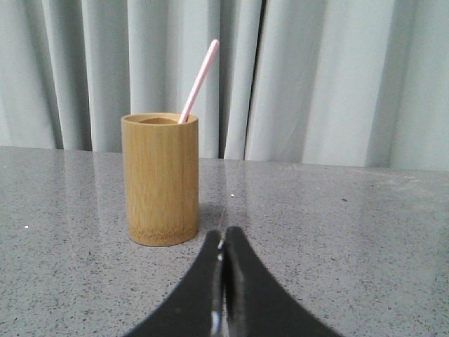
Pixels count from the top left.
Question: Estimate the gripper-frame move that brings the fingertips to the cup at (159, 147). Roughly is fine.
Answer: left by 0.06 m; down by 0.03 m; forward by 0.21 m

